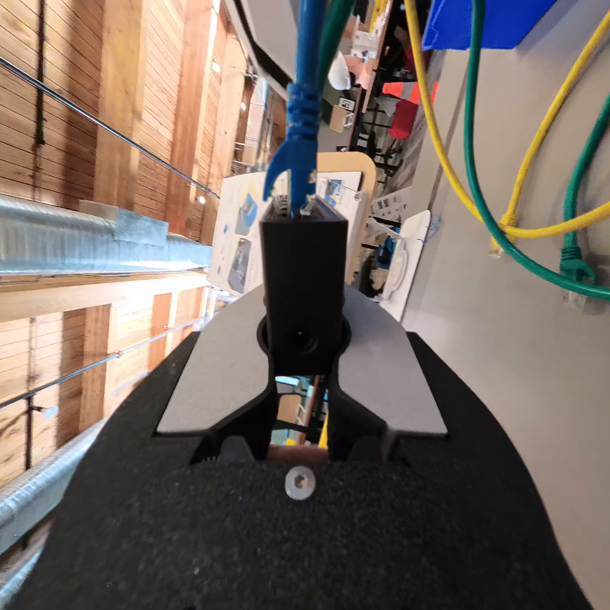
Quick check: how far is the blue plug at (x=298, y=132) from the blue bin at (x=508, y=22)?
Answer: About 38.1 cm.
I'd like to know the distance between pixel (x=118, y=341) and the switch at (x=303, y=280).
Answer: Straight line: 448.7 cm.
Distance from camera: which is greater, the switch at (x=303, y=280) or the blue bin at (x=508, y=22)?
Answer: Looks like the blue bin.
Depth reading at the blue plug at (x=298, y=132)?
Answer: Somewhere near 6.9 cm.
